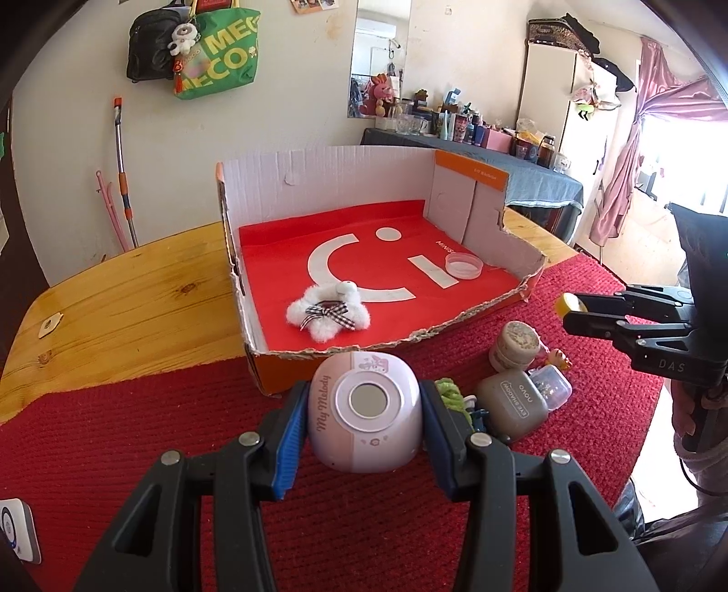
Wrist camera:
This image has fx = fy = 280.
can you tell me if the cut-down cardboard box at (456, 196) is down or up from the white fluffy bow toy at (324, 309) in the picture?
Up
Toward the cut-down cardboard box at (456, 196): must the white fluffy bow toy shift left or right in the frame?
Right
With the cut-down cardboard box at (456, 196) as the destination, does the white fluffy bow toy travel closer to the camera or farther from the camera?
Farther
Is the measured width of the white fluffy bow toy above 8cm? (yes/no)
No
